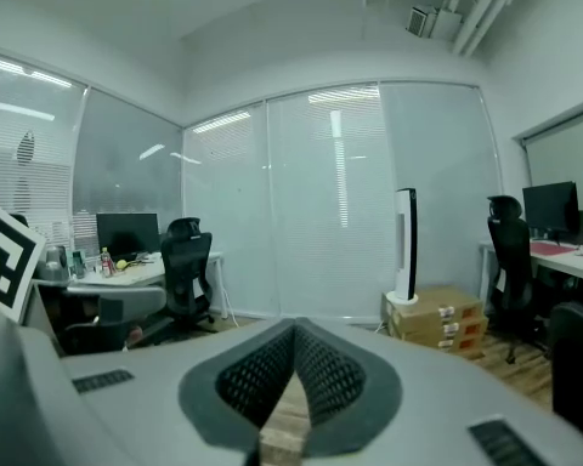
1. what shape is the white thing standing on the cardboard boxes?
it's a tall, narrow column on a flat base.
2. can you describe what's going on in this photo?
it's an office room seen over the gripper of a robot or hand-held device. there are desks with monitors and black office chairs on both sides, and big glass panels with blinds along the back. a tall white appliance stands on some cardboard boxes to the right of the middle.
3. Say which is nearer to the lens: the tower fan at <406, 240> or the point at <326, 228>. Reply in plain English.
The tower fan at <406, 240> is the nearer one.
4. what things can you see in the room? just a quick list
desks, monitors, office chairs, cardboard boxes, bottles, a tall white appliance, glass panels with blinds
